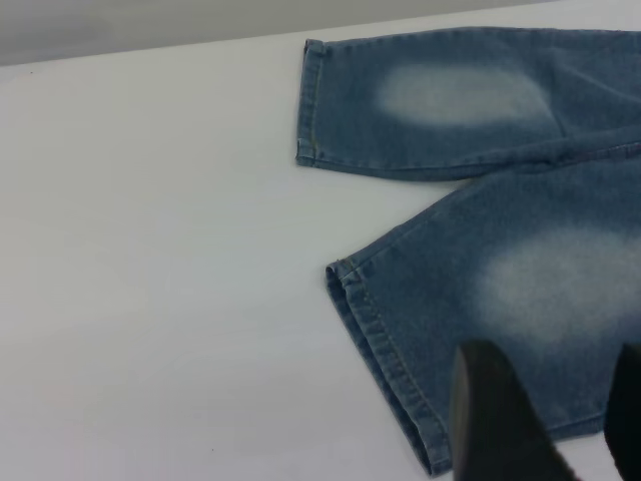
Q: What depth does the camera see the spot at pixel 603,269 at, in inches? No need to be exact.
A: 20 inches
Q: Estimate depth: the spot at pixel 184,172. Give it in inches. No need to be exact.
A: 23 inches
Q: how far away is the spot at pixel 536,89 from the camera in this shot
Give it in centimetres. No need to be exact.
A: 62 centimetres
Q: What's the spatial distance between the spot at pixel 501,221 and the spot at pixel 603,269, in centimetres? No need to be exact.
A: 9 centimetres
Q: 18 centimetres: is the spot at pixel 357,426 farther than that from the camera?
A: yes
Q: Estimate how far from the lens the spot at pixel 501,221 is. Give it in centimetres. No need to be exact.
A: 53 centimetres
